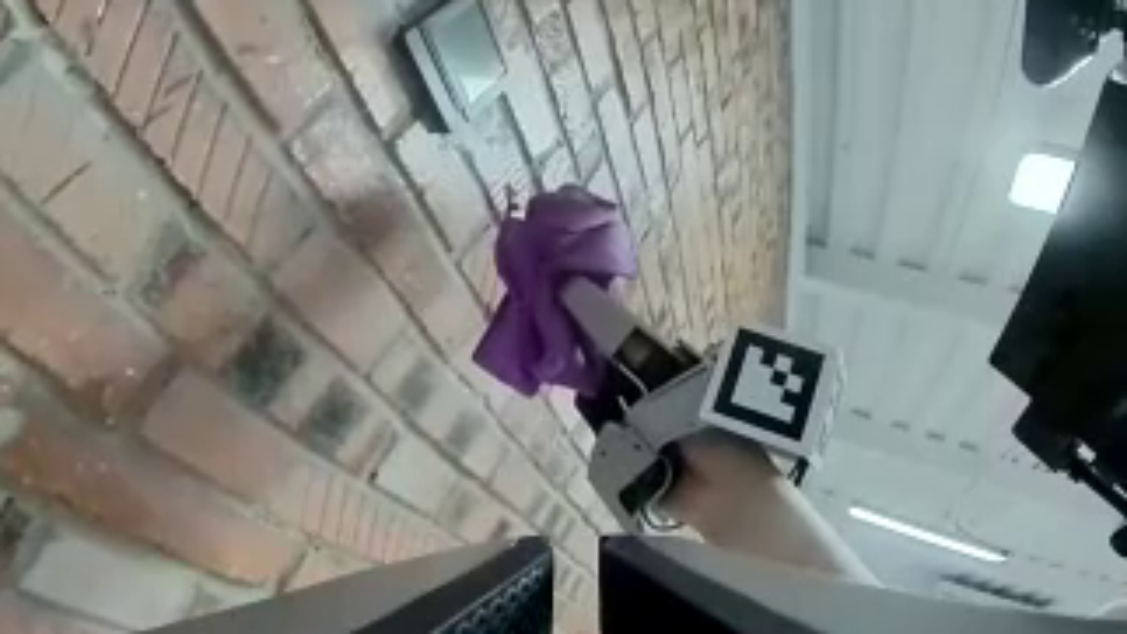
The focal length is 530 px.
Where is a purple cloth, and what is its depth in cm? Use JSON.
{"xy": [572, 229], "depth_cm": 37.3}
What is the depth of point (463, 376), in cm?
48.6
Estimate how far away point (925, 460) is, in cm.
265.1
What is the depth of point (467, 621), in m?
0.07
